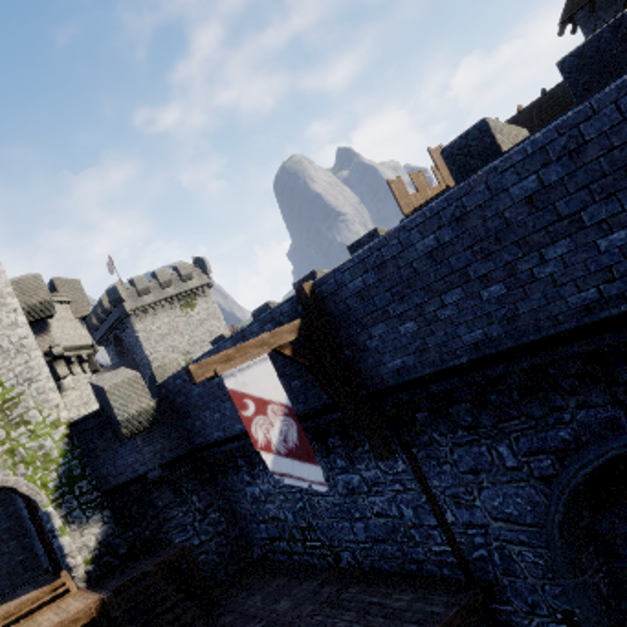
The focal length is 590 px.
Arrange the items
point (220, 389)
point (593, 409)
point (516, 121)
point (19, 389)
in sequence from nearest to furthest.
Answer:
point (593, 409) < point (220, 389) < point (19, 389) < point (516, 121)

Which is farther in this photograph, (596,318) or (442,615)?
(442,615)

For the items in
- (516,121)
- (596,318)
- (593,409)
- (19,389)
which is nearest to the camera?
(596,318)

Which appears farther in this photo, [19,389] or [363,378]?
[19,389]

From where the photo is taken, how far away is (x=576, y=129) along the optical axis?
8.10 m

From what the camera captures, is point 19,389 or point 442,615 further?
point 19,389

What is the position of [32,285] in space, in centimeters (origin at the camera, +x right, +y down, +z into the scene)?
(-1172, -115, 2289)

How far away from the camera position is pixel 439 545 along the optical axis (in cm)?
1293

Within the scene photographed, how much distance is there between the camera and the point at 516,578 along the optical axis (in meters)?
11.7

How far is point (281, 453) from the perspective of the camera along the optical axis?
10.7 meters

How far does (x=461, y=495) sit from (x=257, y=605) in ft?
23.4

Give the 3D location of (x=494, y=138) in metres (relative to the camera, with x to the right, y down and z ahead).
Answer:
(3.71, -3.69, 13.53)

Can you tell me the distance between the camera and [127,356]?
60.0 m

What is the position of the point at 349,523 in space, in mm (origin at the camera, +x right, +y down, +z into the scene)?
(821, 5423, 15096)

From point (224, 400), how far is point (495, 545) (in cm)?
814

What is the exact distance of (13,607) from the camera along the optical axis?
1584cm

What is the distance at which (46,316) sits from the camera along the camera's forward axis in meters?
23.1

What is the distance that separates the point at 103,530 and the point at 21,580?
814 centimetres

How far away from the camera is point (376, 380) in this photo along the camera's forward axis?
1207 centimetres

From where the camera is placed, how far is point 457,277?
32.8ft

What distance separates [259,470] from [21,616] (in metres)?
8.51

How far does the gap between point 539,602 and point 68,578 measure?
13205mm

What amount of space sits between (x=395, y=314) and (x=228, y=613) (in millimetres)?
10491
